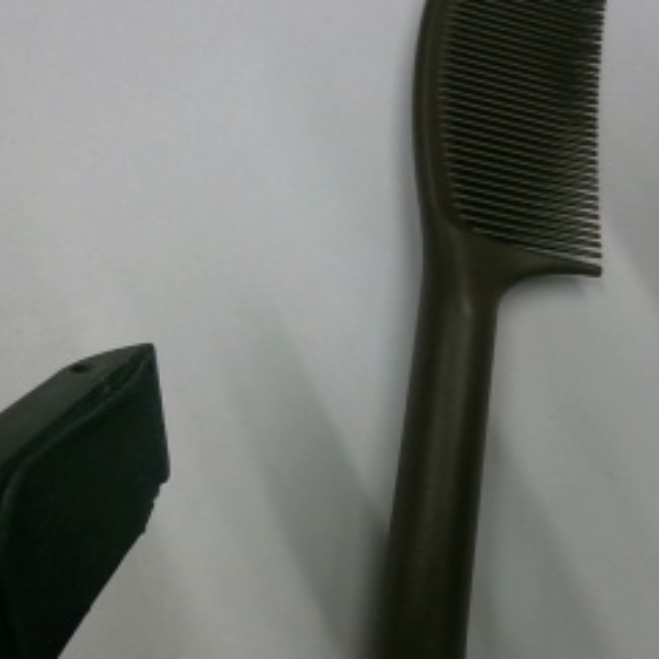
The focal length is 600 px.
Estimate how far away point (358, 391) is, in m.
0.142
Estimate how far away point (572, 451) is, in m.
0.144
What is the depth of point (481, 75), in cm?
15.5
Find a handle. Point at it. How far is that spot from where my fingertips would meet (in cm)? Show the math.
Where the fingertips would meet: at (449, 363), depth ≈ 11.2 cm
Handle: at (440, 454), depth ≈ 12.7 cm
Ahead = object depth - fingertip depth = 12.7 - 11.2 = 1.5 cm
Right of the fingertips ≈ -0.1 cm
Down from the fingertips ≈ 2.0 cm
Straight-line distance = sqrt(ahead^2 + right^2 + down^2) = sqrt(1.5^2 + (-0.1)^2 + 2.0^2) = 2.5 cm
